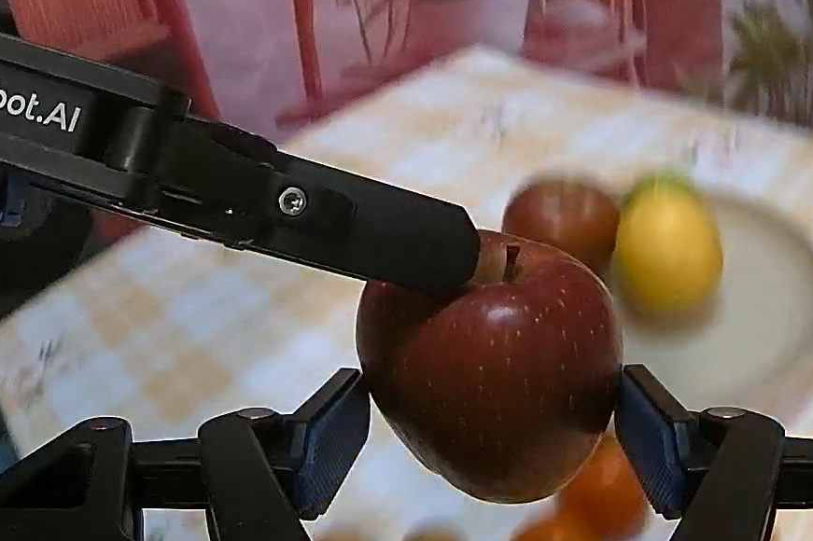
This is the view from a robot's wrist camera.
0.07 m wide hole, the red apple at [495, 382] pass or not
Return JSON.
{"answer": true}
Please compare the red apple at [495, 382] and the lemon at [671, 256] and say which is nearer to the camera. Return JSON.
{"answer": "red apple"}
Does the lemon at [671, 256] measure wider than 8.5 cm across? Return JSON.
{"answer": false}
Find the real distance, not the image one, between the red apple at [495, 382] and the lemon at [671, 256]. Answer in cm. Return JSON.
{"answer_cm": 23.6}
